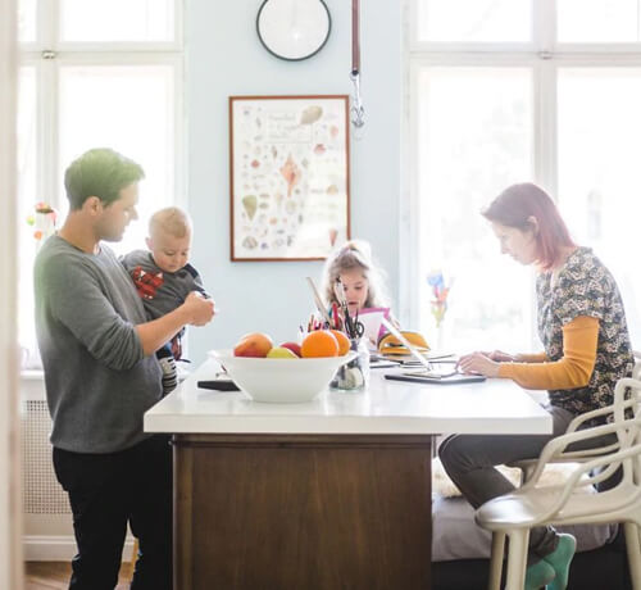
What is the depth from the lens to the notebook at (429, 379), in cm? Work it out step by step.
Edge pixels: (385, 379), (486, 379)
Physical size across the view ≈ 25.0 cm
Size in pixels = 486 - 385 = 101 px
Focal length ≈ 830 px
Depth = focal length · physical size / size in pixels = 830 · 25.0 / 101 = 205.4 cm
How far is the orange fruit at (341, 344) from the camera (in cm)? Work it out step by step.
Edge pixels: (335, 329), (343, 356)
Physical size across the view ≈ 6.1 cm
Size in pixels = √((343 - 335)² + (356 - 329)²) = 28 px
Depth = focal length · physical size / size in pixels = 830 · 6.1 / 28 = 180.8 cm
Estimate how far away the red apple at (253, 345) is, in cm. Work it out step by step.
Edge pixels: (234, 347), (273, 346)
Physical size across the view ≈ 8.0 cm
Size in pixels = √((273 - 234)² + (347 - 346)²) = 39 px
Depth = focal length · physical size / size in pixels = 830 · 8.0 / 39 = 170.3 cm
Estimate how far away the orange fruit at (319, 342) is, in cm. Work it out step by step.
Edge pixels: (300, 346), (339, 346)
Physical size across the view ≈ 8.0 cm
Size in pixels = 339 - 300 = 39 px
Depth = focal length · physical size / size in pixels = 830 · 8.0 / 39 = 170.3 cm
